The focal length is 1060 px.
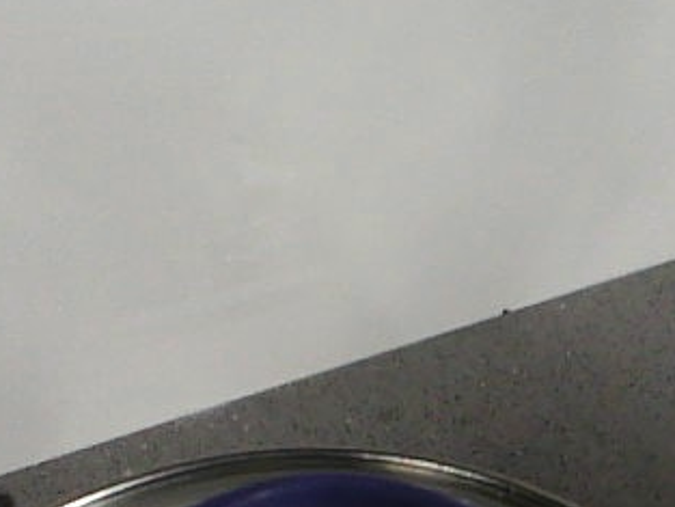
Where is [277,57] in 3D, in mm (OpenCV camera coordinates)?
(-22, -71, 387)

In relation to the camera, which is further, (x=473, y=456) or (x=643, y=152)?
(x=643, y=152)

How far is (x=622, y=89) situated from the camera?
484mm

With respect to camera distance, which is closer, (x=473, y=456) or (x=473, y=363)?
(x=473, y=456)

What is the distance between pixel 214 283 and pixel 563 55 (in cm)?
17.8

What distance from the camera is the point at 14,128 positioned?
1.156 feet

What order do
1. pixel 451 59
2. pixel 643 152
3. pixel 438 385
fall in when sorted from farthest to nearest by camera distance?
pixel 643 152 > pixel 438 385 > pixel 451 59

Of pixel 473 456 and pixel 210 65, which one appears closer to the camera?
pixel 210 65

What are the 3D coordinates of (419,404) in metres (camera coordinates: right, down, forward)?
(0.036, 0.066, 0.458)

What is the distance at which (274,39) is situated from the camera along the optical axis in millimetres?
383

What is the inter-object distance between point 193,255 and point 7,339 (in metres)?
0.073

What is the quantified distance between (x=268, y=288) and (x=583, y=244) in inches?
6.88

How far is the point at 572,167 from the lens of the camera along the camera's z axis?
0.493 meters

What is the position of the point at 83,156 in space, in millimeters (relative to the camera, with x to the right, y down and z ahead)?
(-87, -33, 369)

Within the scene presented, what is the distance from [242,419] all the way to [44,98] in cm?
16.2

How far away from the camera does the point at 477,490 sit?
0.207m

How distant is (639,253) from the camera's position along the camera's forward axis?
0.552m

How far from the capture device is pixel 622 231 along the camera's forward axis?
53.5cm

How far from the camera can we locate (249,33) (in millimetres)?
377

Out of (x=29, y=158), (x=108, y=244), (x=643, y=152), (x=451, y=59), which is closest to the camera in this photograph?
(x=29, y=158)

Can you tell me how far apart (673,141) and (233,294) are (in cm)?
23.7

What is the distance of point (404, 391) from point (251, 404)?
0.067m

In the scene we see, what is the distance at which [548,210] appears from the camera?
500mm
